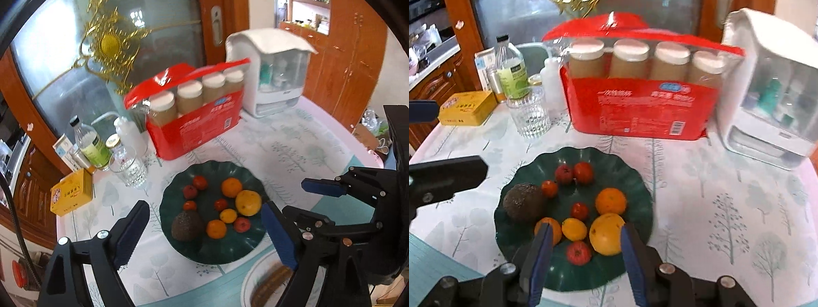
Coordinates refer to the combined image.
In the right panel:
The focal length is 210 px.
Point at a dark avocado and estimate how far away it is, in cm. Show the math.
Position in the image: (522, 201)
Edges: (519, 223), (530, 183)
Span in the image = sqrt((530 - 519)^2 + (223 - 183)^2) = 41 px
Real span ≈ 6.0 cm
Distance = focal length * real span / span in the image = 210 * 6.0 / 41 = 30.7 cm
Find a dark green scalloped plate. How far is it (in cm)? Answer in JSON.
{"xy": [603, 276], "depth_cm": 24.6}
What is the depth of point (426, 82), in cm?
100.6
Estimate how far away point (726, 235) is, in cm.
27.4
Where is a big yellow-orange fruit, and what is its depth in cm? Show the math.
Position in the image: (607, 234)
Edges: (602, 255), (609, 212)
Span in the image = sqrt((609 - 602)^2 + (255 - 212)^2) = 44 px
Real span ≈ 5.6 cm
Distance = focal length * real span / span in the image = 210 * 5.6 / 44 = 26.7 cm
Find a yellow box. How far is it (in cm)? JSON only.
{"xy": [467, 107], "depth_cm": 47.3}
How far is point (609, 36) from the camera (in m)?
0.27
